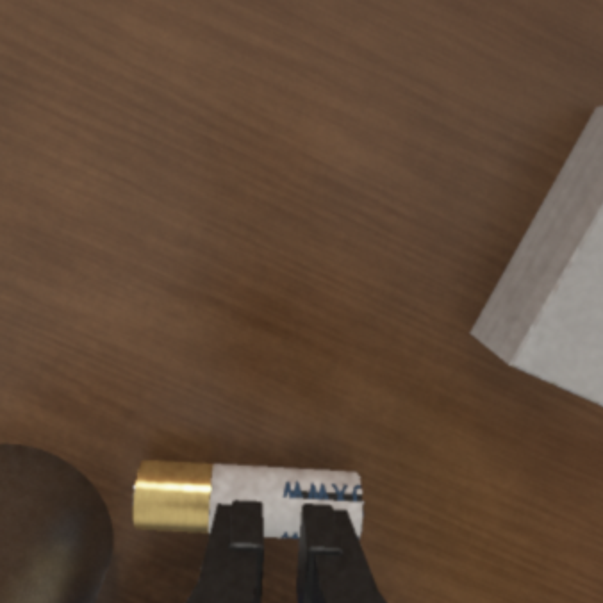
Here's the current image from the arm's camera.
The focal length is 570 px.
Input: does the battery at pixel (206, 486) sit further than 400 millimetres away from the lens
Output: Nope
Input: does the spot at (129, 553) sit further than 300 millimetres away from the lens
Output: Nope
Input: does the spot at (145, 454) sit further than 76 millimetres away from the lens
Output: Yep
